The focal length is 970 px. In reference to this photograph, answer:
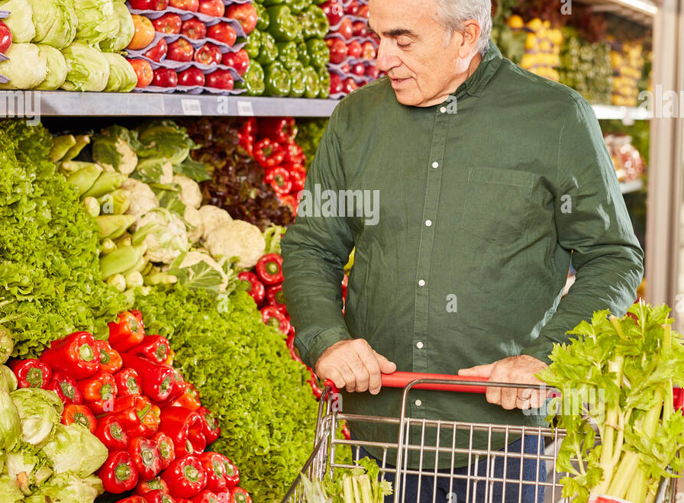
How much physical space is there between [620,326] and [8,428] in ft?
4.26

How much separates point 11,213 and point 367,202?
2.99ft

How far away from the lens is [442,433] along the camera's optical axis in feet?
8.06

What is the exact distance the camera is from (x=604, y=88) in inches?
244

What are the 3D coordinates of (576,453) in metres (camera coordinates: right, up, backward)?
(0.44, -0.38, -1.80)

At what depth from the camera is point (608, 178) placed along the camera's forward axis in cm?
239

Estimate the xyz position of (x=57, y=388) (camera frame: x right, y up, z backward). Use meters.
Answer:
(-0.72, -0.35, -2.46)

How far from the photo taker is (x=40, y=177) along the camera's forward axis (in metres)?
2.62

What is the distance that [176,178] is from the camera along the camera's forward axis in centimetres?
355

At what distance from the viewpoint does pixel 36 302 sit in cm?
248

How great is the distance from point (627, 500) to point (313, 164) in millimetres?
1309

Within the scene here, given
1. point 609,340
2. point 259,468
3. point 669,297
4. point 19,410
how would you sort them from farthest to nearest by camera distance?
1. point 669,297
2. point 259,468
3. point 19,410
4. point 609,340

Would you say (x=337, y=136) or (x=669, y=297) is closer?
(x=337, y=136)

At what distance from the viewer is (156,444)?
8.50ft

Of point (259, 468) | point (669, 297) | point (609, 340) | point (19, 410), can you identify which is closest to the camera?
point (609, 340)

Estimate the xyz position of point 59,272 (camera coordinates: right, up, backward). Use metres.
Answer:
(-0.75, -0.06, -2.55)

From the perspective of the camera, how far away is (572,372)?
5.77ft

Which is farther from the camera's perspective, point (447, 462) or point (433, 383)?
point (447, 462)

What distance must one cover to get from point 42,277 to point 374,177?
0.89 m

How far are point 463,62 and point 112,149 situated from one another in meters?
1.30

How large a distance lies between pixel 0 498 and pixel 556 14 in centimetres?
472

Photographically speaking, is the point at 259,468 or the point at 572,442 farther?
the point at 259,468

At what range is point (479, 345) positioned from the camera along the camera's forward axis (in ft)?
8.05
